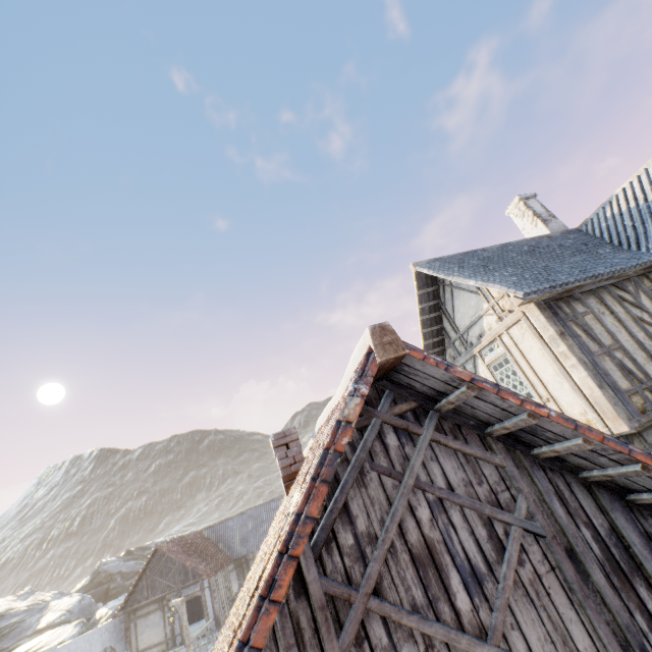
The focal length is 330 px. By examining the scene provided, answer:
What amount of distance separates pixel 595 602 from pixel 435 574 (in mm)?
1311

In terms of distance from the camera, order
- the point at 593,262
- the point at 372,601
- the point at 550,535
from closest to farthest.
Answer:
the point at 372,601 < the point at 550,535 < the point at 593,262

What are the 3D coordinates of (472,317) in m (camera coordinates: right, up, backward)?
(4.27, 0.25, -9.52)

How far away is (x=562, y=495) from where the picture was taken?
9.66 ft

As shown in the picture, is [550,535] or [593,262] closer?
[550,535]

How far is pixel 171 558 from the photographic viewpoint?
2216 centimetres

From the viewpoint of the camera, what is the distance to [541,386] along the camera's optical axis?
772 cm

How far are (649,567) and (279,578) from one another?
10.3 feet

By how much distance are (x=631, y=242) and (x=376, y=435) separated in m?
11.4

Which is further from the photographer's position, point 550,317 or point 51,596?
point 51,596

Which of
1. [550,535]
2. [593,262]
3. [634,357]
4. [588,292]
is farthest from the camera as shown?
[593,262]

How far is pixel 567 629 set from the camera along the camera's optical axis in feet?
8.07

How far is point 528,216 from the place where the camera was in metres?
13.1

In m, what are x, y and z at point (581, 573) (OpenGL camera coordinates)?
(2.08, -2.02, -2.66)

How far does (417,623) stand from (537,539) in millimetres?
1243

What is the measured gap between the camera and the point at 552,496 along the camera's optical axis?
2.89 meters

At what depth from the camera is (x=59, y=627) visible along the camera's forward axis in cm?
2578

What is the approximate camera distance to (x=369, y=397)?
314 cm

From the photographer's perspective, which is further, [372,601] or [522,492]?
[522,492]

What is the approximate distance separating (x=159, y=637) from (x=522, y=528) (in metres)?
28.1

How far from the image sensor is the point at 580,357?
22.5ft

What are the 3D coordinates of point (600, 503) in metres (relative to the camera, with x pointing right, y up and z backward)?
(2.48, -1.61, -2.95)

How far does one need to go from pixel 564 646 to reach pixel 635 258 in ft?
30.5
